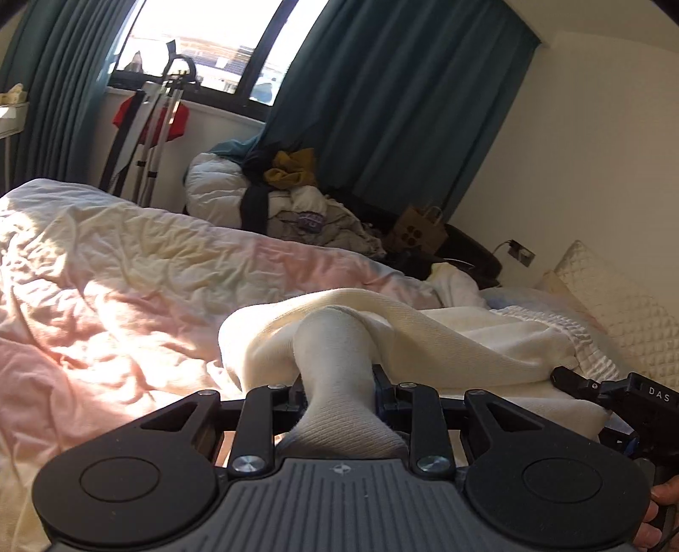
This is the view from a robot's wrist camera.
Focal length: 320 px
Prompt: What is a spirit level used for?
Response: It is used to check whether a surface is perfectly horizontal or vertical.

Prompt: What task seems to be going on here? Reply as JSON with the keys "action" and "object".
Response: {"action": "gripping and handling", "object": "cream-white cloth item"}

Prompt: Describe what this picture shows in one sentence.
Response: A black gripper holds a cream-white cloth item over a bed with pastel bedding, in a room with a window, curtains and a pile of clothes and bedding.

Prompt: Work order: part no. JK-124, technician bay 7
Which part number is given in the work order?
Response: JK-124

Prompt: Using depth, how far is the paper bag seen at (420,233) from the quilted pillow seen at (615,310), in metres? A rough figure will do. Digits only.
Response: 1.1

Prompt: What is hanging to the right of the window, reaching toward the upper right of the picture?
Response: It is a dark teal curtain.

